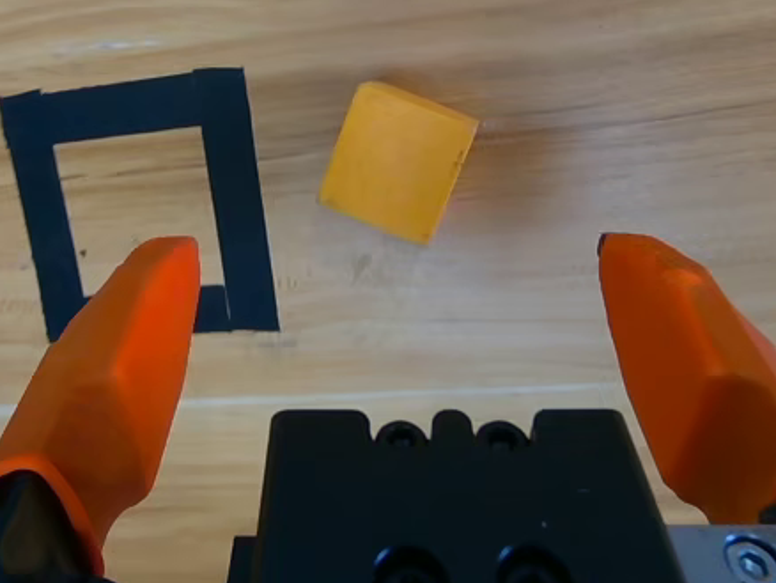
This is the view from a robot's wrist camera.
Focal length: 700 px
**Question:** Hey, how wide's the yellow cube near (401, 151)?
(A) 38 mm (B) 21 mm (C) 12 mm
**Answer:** A

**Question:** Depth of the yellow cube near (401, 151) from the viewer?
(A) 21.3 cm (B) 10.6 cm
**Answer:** A

